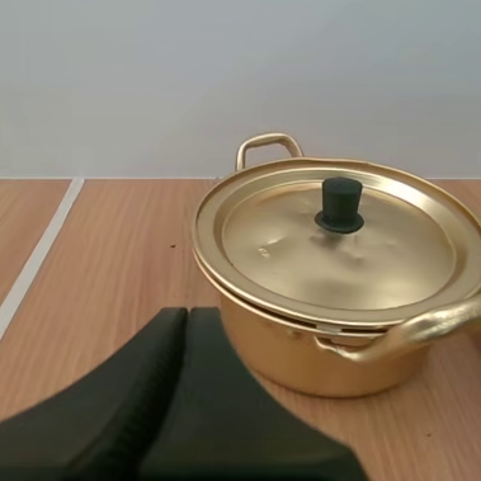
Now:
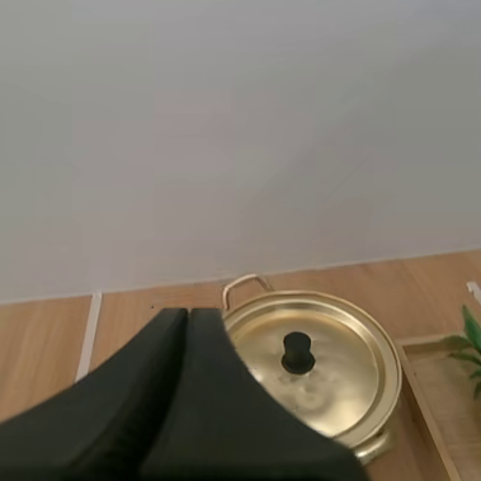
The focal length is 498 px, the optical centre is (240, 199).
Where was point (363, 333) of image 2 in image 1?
[433, 210]
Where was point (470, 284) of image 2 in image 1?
out of view
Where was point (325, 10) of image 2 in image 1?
out of view
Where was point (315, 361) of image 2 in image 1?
[364, 222]
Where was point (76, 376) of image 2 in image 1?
[33, 253]
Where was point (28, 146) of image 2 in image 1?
out of view
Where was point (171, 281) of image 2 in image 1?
[172, 173]
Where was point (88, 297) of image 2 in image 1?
[66, 181]
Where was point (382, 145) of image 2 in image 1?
[459, 9]
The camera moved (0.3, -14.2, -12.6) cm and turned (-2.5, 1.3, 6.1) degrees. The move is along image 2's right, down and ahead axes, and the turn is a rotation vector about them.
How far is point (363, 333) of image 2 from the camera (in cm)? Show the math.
In image 1: (433, 210)
Lens distortion: small
Corrected for the turn = (433, 210) rotated by (2.5, -1.3, -6.1) degrees = (419, 168)
Shift in y = 168 − 333 = -165 px
Pixels from centre = 168 − 199 = -31 px
Depth = (focal length × move down − pixels from centre × move ahead) / shift = (498 × (-14.2) − (-31) × (-12.6)) / (-165) = (-7071.6 − 390.6) / (-165) = -7462.2 / (-165) = 45.2 cm
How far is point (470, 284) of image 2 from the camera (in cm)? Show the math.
In image 1: out of view, so can't triangulate
Estimated depth ≈ 58.4 cm
